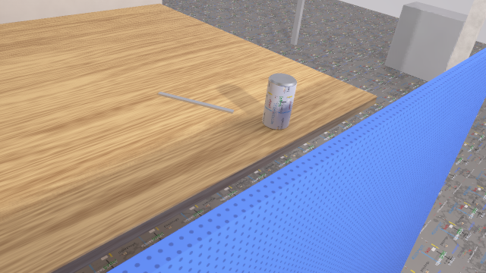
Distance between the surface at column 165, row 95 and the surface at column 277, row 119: 12.0 inches
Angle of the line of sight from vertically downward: 58 degrees
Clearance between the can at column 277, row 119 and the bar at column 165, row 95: 3.0 inches
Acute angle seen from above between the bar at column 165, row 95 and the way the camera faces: 76 degrees
